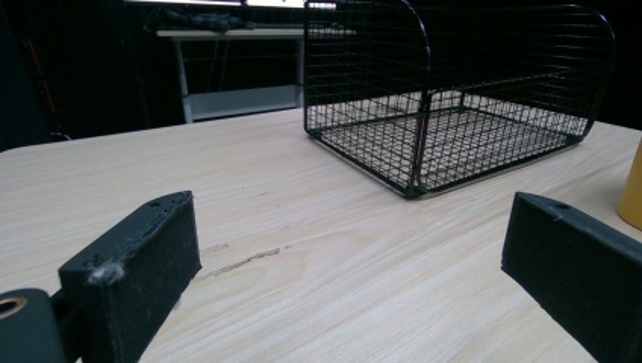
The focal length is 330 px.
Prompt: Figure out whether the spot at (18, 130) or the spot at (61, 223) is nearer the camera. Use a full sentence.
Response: Of the spot at (61, 223) and the spot at (18, 130), the one in front from the camera's view is the spot at (61, 223).

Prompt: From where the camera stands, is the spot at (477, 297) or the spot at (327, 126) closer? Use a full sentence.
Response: Comparing how far the spot at (477, 297) and the spot at (327, 126) are from the camera, the nearer is the spot at (477, 297).

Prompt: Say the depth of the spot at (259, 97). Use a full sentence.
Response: The distance from the camera to the spot at (259, 97) is 1.704 m.

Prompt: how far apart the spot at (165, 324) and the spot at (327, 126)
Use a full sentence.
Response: The straight-line distance between the spot at (165, 324) and the spot at (327, 126) is 0.365 m.

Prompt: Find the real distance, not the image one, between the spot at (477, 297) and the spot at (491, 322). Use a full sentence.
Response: distance from the spot at (477, 297) to the spot at (491, 322) is roughly 0.019 m

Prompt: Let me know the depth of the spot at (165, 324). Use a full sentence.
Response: The spot at (165, 324) sits 0.172 m from the camera.

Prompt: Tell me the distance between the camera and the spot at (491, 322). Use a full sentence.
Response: The z-distance from the camera to the spot at (491, 322) is 0.176 m.

